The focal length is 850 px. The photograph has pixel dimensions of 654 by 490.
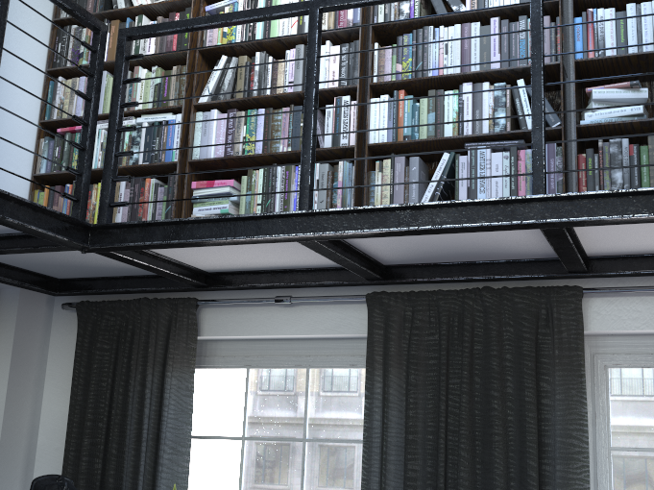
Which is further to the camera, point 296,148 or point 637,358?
point 296,148

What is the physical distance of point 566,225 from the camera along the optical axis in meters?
2.68

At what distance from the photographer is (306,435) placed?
13.0 feet

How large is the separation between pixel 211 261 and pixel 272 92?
0.84 metres

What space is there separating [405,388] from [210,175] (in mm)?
1462

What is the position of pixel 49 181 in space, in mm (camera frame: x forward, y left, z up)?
(4484, 1420, 329)

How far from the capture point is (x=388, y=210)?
291 centimetres

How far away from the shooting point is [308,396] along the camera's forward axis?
13.2ft

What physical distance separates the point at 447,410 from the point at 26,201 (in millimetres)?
1814

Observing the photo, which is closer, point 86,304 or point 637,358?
point 637,358

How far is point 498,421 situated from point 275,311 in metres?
1.20

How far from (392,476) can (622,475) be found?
0.94 metres

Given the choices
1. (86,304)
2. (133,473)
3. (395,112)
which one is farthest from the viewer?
(86,304)

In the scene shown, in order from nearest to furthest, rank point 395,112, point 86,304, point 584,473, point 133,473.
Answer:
point 584,473 → point 395,112 → point 133,473 → point 86,304

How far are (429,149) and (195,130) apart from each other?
45.6 inches

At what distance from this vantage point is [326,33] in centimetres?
394

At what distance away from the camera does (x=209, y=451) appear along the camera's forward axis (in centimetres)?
416

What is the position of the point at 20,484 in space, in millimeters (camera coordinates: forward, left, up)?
(4266, 1483, -1164)

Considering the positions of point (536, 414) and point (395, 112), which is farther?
point (395, 112)

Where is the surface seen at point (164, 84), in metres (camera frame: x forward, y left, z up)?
(4.25, 0.79, 0.79)

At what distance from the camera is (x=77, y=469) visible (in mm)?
4137

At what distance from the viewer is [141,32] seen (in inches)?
138

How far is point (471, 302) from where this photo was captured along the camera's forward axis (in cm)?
357
